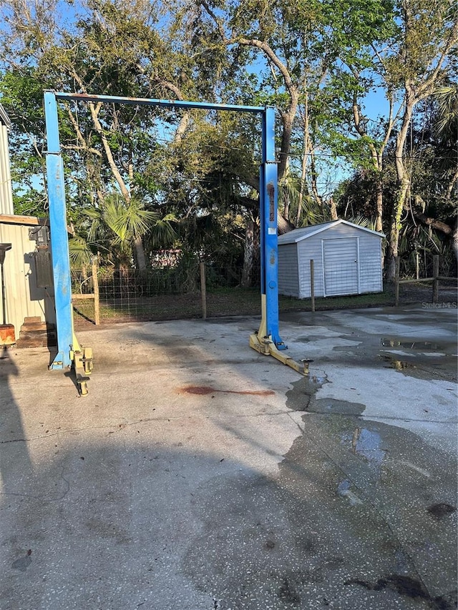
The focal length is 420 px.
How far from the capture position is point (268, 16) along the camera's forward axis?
1399cm

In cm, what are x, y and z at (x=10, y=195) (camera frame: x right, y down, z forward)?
(-533, -267, 1025)

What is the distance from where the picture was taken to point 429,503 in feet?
8.32

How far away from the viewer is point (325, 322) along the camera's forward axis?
9430 millimetres

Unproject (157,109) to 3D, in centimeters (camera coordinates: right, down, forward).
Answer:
(-261, -717, 1544)

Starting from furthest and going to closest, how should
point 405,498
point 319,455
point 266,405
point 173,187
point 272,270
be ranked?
point 173,187, point 272,270, point 266,405, point 319,455, point 405,498

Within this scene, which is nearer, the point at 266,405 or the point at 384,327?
the point at 266,405

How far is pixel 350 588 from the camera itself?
190 centimetres

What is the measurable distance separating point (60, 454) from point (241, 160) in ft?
38.6

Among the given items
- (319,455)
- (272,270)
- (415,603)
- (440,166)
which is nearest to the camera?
(415,603)

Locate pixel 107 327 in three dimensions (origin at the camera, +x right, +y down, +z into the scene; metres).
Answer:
(-2.66, 0.49, 9.22)

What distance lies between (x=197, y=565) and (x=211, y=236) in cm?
1335

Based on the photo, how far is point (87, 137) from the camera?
16.5 meters

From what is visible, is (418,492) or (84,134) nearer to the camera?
(418,492)

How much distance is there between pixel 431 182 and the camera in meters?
16.7

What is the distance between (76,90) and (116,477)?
617 inches

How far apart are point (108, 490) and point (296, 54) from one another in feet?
59.7

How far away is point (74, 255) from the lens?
11172 millimetres

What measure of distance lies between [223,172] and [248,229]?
302 cm

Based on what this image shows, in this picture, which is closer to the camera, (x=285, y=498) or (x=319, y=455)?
(x=285, y=498)

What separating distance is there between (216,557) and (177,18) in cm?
1544

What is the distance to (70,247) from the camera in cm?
1113

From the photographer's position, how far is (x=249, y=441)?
3389 millimetres
